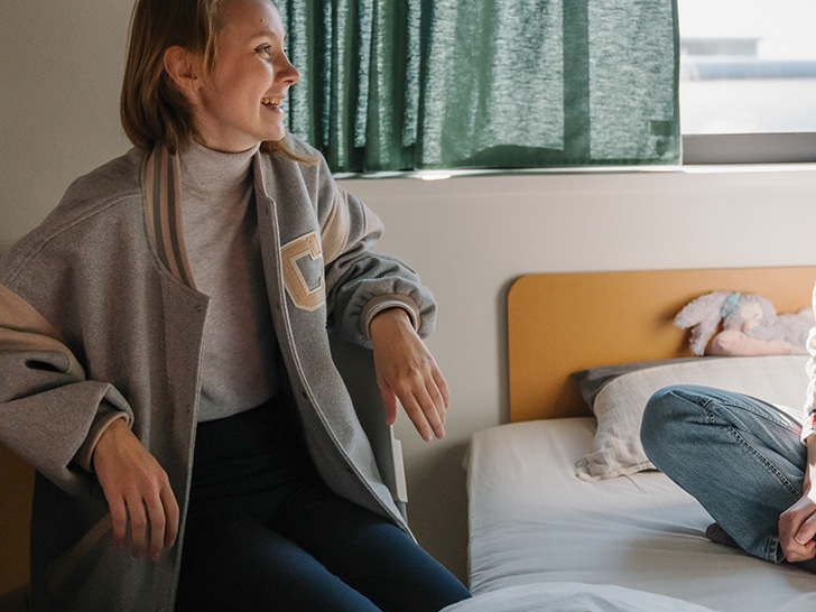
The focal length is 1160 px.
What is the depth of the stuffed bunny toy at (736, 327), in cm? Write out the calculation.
Edges: (674, 323), (813, 323)
Physical size ≈ 30.2 cm
Size in pixels = 813 - 674 = 139 px
Depth = focal length * physical size / size in pixels = 1160 * 30.2 / 139 = 252.0 cm
